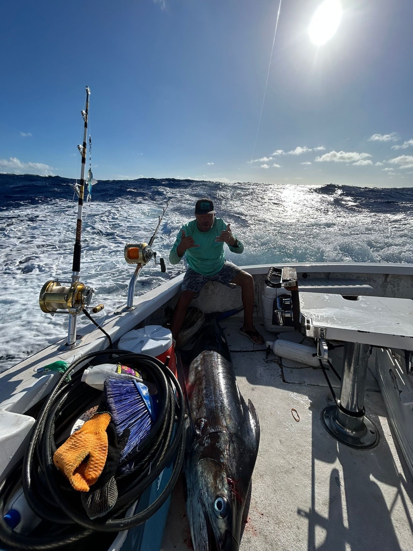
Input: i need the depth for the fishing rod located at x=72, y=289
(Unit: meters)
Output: approximately 1.58 meters
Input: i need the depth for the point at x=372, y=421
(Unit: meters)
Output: approximately 1.94 meters
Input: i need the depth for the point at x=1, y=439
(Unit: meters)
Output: approximately 1.15 meters
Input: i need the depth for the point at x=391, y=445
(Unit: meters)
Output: approximately 1.78 meters
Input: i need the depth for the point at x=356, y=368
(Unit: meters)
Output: approximately 1.66 meters
